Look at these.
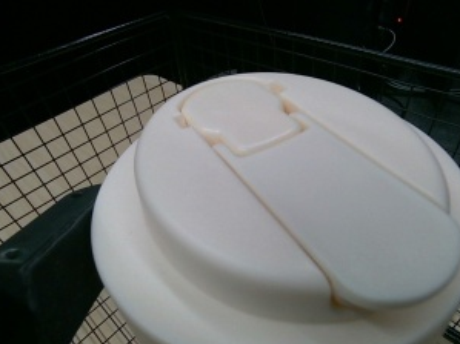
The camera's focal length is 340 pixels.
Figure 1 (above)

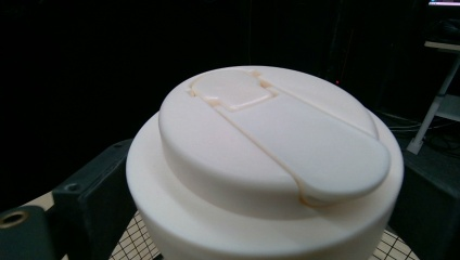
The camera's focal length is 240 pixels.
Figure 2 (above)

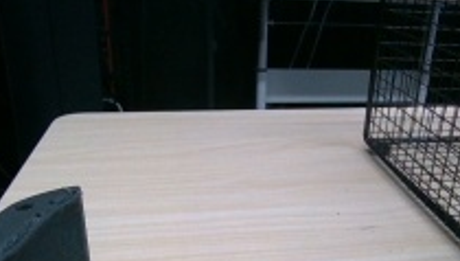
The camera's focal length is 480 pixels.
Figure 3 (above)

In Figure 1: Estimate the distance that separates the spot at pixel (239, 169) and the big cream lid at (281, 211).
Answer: 1.2 centimetres
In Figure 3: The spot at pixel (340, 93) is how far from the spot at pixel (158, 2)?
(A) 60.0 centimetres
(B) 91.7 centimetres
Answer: (B)
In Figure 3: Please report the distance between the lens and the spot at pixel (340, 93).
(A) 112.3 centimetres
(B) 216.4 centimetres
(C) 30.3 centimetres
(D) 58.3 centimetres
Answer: (B)
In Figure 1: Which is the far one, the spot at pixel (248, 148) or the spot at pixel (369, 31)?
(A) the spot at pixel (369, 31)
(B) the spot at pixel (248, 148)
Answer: (A)
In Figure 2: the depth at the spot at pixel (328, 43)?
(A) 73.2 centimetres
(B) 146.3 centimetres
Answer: (B)
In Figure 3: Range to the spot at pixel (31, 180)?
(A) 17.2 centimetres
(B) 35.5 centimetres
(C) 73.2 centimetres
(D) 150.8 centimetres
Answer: (B)
